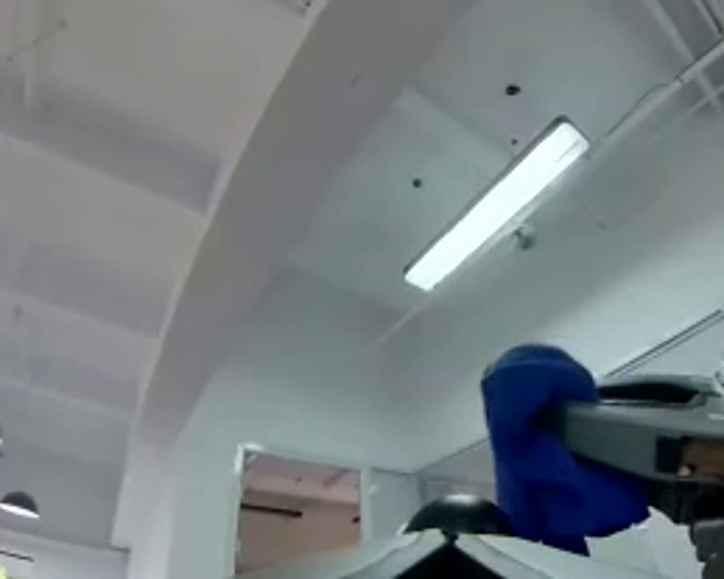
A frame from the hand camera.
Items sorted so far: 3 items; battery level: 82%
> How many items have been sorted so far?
3 items
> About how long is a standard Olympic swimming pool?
50 metres
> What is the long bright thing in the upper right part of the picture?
It is a rectangular light fixture, switched on, at the ceiling.
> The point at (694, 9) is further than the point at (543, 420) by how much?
1.44 m
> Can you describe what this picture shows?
It is a tilted upward view of a white room with a curved beam and a lit ceiling lamp, with a blue fabric-like item beside grey equipment near the bottom.
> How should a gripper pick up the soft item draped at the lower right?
Pinch a loose fold gently and lift it slowly so it doesn't snag on whatever is next to it.
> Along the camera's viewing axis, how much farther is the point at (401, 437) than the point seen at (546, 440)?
3.09 m
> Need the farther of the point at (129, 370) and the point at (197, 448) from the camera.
The point at (129, 370)
